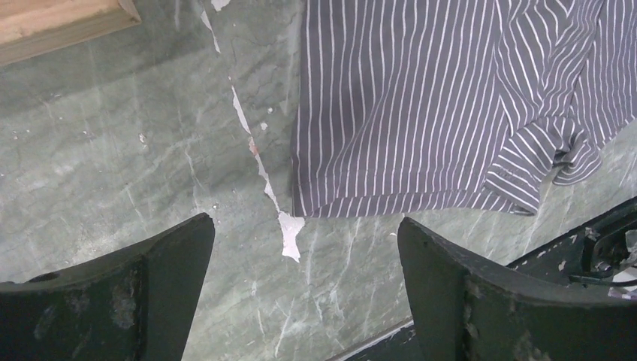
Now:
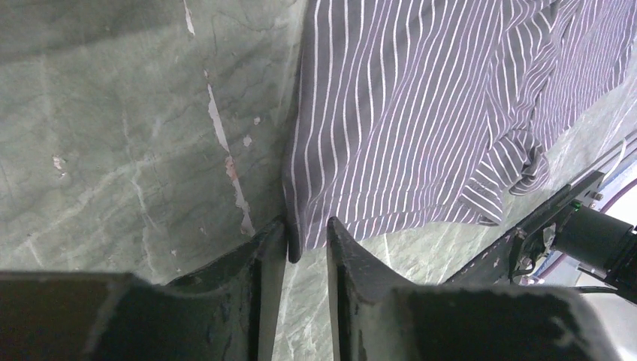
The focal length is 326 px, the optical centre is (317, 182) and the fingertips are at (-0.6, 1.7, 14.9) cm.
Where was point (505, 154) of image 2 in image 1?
[534, 140]
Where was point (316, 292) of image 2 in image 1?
[337, 259]
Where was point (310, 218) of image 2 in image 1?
[321, 189]
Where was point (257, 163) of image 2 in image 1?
[273, 143]
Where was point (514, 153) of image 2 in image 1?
[544, 139]
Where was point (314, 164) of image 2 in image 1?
[316, 142]
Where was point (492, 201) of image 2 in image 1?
[523, 188]
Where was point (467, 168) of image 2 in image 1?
[486, 153]
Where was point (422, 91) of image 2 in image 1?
[419, 80]
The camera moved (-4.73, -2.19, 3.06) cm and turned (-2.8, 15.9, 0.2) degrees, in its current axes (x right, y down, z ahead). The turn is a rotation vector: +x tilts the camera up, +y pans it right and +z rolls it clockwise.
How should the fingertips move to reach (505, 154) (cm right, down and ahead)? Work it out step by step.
Match in image 1: (534, 140)
Lens distortion: small
With the camera's turn undone = (534, 140) rotated by (2.8, -15.9, -0.2) degrees = (422, 129)
Shift in x = 422 - 505 = -83 px
Pixels from centre = 422 - 317 = 105 px
Depth = (focal length * move right - pixels from centre * move ahead) / shift = (326 * (-4.73) - 105 * 3.06) / (-83) = (-1541.98 - 321.3) / (-83) = -1863.28 / (-83) = 22.4 cm
Right of the camera ≈ 13.1 cm
Down from the camera ≈ -1.9 cm
Offset = (right, down, depth) - fingertips = (13.1, -1.9, 22.4) - (-0.6, 1.7, 14.9) = (13.7, -3.6, 7.5) cm
Between the fingers? no
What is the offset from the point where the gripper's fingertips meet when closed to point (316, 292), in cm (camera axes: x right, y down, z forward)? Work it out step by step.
Match in image 1: (337, 259)
Lens distortion: small
With the camera's turn undone = (337, 259) rotated by (2.8, -15.9, -0.2) degrees = (246, 244)
Shift in x = 246 - 316 = -70 px
Pixels from centre = 246 - 317 = -71 px
Depth = (focal length * move right - pixels from centre * move ahead) / shift = (326 * (-4.73) - (-71) * 3.06) / (-70) = (-1541.98 - (-217.26)) / (-70) = -1324.72 / (-70) = 18.9 cm
Right of the camera = (x - centre x) * depth / focal length = (316 - 317) * 18.9 / 326 = -0.1 cm
Down from the camera = (y - centre y) * depth / focal length = (292 - 182) * 18.9 / 326 = 6.4 cm
Offset = (right, down, depth) - fingertips = (-0.1, 6.4, 18.9) - (-0.6, 1.7, 14.9) = (0.5, 4.7, 4.0) cm
Between the fingers? no
